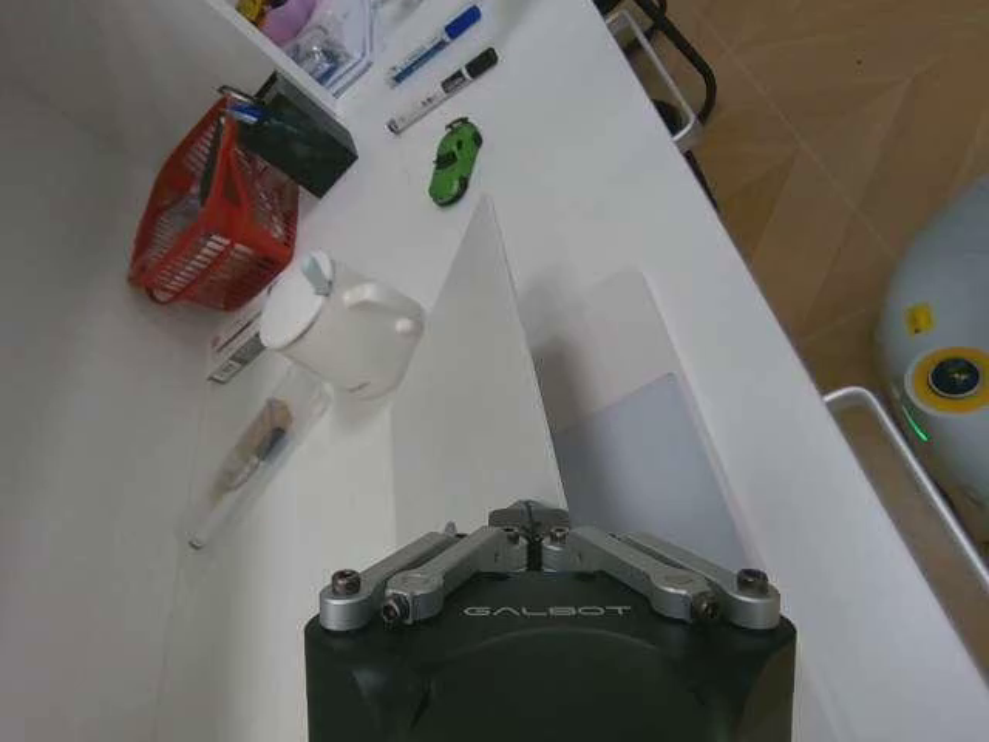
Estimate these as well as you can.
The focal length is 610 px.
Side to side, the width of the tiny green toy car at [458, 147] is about 1.4 in.
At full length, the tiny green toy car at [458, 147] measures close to 3.2 in.
